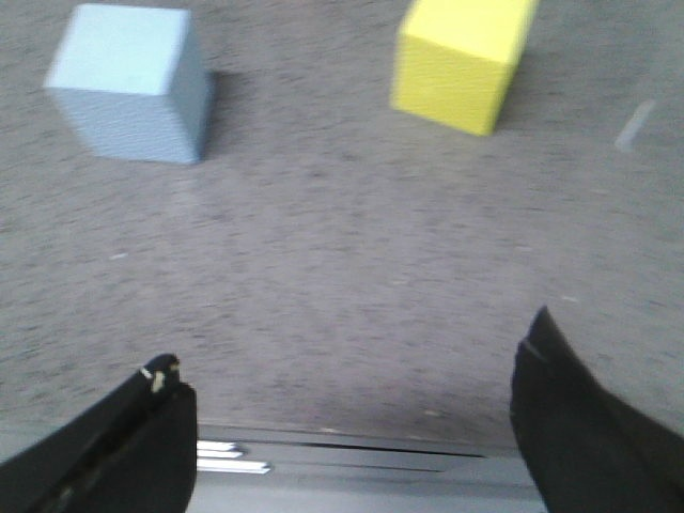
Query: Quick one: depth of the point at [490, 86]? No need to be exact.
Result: The point at [490, 86] appears at a camera distance of 0.29 metres.
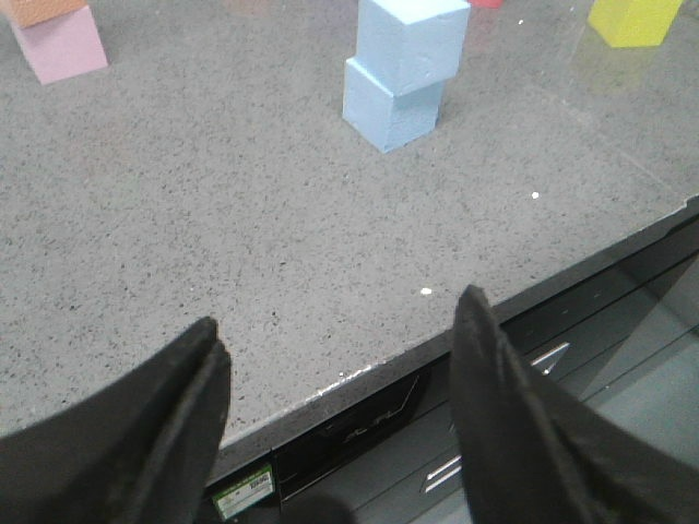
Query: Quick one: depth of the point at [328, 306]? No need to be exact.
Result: The point at [328, 306] appears at a camera distance of 0.36 metres.
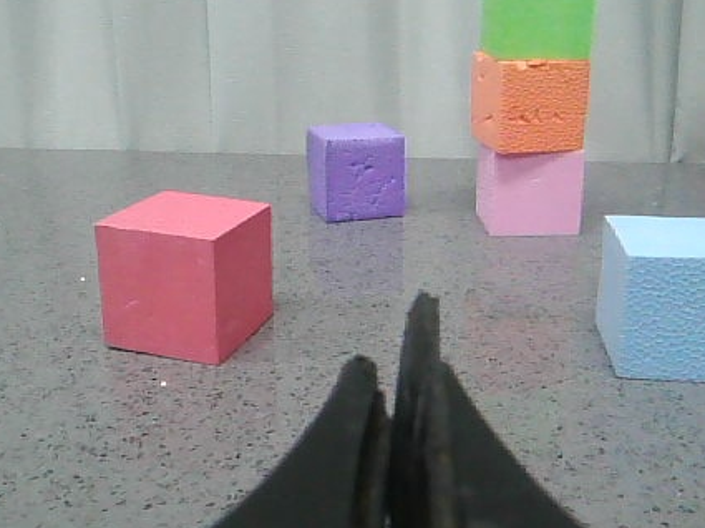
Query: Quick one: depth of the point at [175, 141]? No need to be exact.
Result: The point at [175, 141] appears at a camera distance of 0.81 metres.
